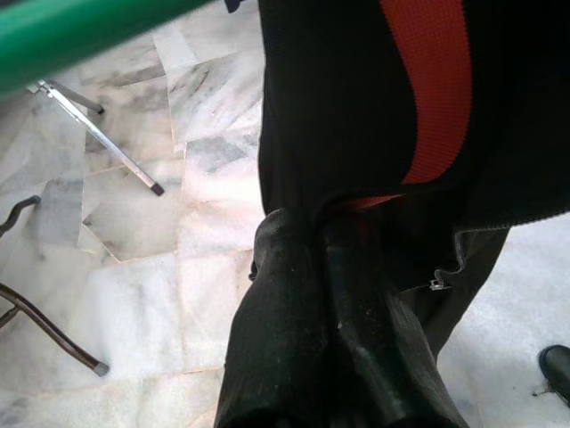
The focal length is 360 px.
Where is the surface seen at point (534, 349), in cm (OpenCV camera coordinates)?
(42.1, 22.2, 59.8)

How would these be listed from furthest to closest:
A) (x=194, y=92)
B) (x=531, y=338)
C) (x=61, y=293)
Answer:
(x=194, y=92), (x=61, y=293), (x=531, y=338)

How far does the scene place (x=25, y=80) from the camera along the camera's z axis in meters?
0.079

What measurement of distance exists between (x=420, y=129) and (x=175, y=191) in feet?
3.031

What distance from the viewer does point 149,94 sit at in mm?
1120

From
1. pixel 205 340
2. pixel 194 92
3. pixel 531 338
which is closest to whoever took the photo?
pixel 531 338

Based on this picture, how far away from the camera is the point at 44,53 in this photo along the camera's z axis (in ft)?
0.247

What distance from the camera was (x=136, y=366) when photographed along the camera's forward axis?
0.778m

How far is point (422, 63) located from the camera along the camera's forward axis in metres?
0.059

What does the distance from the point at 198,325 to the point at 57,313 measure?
0.377m

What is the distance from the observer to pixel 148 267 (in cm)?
86.1

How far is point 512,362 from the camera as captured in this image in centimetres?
59.9

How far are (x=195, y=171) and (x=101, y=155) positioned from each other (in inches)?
12.98

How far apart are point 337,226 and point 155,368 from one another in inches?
32.10

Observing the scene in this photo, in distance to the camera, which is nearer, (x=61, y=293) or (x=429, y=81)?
(x=429, y=81)

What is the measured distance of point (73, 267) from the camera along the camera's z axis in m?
0.909

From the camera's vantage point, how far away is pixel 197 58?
1129mm

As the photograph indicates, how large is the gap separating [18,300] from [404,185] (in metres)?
0.893

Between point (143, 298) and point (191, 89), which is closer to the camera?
point (143, 298)

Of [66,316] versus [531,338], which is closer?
[531,338]

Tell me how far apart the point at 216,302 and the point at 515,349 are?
0.573 m

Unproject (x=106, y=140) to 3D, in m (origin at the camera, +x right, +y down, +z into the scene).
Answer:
(-0.434, -0.188, 0.868)

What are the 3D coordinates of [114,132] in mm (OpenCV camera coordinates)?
(-520, -260, 1089)
